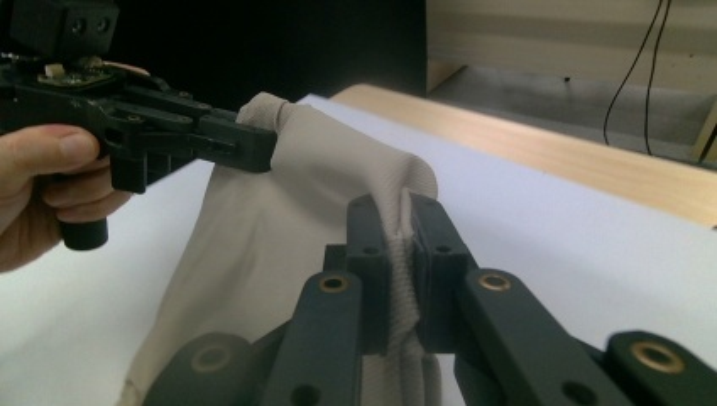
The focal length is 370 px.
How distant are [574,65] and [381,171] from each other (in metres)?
1.492

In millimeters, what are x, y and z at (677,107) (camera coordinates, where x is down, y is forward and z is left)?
(-376, 1443, -1263)

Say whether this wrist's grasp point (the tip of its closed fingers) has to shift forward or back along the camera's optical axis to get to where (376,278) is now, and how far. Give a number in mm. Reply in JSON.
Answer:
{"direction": "back", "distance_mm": 34}

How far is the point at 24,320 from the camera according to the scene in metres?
0.341

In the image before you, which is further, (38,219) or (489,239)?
(489,239)

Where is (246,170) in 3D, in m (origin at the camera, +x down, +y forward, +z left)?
(-0.017, 0.192, 0.059)

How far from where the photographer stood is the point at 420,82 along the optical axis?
134.9 cm

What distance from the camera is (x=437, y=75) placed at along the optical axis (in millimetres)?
1913

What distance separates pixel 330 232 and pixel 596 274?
0.723 ft

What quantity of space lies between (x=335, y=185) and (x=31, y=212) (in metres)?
0.199

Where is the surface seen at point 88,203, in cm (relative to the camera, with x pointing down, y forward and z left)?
(0.1, 21.8, 16.1)

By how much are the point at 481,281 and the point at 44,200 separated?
251 millimetres

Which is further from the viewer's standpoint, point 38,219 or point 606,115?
point 606,115

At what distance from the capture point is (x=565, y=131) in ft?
4.863

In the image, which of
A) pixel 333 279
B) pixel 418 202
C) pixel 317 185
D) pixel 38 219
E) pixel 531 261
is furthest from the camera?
pixel 531 261

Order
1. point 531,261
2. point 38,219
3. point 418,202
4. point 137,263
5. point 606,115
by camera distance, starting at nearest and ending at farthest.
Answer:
point 418,202, point 38,219, point 531,261, point 137,263, point 606,115

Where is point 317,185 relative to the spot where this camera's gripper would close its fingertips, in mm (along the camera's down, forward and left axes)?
(-14, 50, 27)

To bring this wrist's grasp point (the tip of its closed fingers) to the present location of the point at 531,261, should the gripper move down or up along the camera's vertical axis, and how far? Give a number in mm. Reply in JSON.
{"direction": "down", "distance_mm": 40}

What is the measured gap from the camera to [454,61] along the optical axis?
160.2 cm

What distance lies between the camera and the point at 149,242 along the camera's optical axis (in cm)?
39.5

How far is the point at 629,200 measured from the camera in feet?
1.120

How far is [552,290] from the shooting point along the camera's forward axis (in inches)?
10.44

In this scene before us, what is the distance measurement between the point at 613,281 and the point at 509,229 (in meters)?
0.083

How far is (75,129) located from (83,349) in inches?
8.63

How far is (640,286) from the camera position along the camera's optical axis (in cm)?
25.4

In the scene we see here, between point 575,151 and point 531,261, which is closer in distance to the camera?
point 531,261

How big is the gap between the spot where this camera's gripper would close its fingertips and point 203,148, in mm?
124
